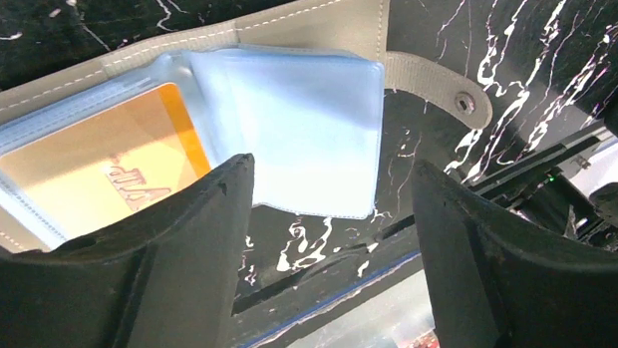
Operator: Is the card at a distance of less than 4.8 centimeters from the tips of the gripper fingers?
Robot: No
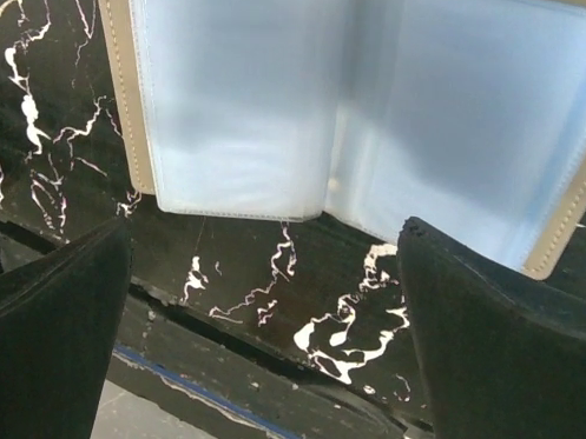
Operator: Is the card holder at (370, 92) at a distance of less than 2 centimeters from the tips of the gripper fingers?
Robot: No
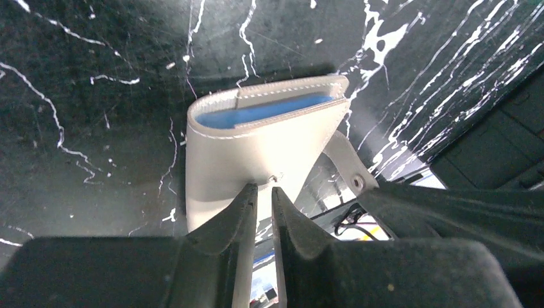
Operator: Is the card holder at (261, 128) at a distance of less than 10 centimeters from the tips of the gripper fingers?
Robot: Yes
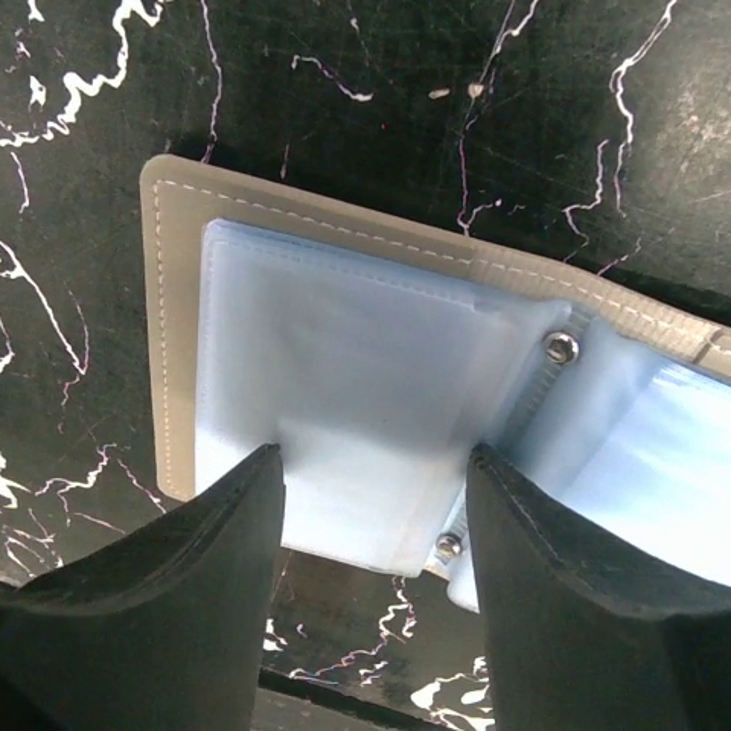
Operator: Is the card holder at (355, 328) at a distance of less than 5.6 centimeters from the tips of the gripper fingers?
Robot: Yes
